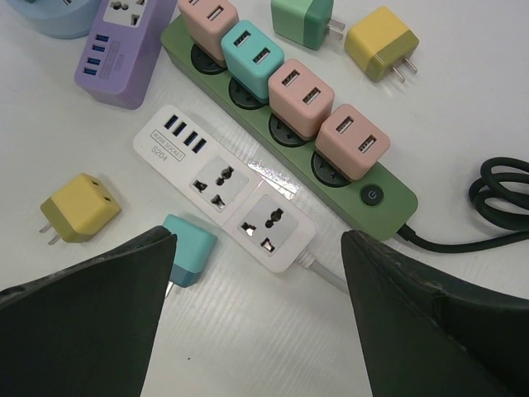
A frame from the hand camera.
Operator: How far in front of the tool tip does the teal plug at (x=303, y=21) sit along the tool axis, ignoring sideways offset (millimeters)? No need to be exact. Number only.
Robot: 187
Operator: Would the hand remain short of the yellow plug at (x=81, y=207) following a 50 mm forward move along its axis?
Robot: yes
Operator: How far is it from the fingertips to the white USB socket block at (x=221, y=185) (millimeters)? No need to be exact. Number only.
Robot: 103
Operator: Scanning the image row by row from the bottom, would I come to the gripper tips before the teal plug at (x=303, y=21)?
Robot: yes
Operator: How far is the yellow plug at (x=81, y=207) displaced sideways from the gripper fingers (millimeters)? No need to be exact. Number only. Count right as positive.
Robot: -142
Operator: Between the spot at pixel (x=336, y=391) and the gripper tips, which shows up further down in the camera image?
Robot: the spot at pixel (x=336, y=391)
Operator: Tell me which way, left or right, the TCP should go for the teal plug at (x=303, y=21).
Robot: right
